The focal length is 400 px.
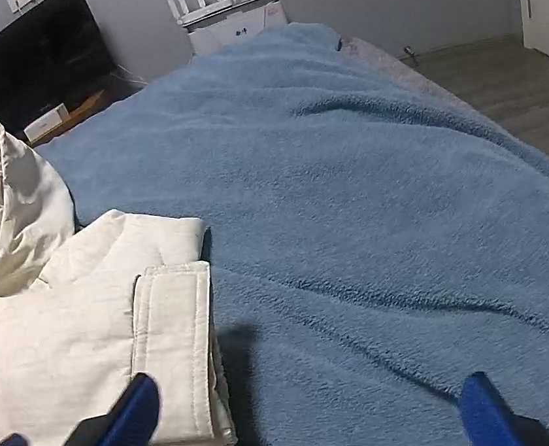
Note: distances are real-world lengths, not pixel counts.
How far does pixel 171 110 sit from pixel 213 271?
40.2 cm

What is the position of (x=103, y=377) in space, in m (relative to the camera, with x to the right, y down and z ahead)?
(-0.103, 0.087, 0.211)

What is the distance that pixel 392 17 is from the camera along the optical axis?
164.5 centimetres

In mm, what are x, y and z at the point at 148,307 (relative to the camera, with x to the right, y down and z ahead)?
(-77, 49, 235)

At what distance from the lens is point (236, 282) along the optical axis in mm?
296

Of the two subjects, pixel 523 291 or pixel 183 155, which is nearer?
pixel 523 291

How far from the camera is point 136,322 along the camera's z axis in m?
0.230

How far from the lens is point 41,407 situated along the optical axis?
0.202 m

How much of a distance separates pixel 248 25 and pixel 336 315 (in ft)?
4.819

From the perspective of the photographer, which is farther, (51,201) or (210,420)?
(51,201)

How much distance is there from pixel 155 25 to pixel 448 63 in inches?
55.64

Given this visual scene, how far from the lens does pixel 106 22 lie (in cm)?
140.2

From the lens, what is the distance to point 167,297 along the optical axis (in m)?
0.236

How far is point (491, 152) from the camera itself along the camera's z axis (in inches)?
11.37

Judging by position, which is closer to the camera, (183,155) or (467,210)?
(467,210)

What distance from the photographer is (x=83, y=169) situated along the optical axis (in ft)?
1.953

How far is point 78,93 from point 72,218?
1271 millimetres

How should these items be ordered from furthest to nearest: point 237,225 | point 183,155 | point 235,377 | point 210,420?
point 183,155 → point 237,225 → point 235,377 → point 210,420

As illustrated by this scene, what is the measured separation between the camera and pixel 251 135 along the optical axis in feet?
1.384

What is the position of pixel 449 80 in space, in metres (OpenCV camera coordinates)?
(0.799, -0.694, 1.695)

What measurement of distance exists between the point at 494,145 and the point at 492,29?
199.5 cm

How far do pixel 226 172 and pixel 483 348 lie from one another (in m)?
0.286

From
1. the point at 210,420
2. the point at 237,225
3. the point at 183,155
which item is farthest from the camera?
the point at 183,155
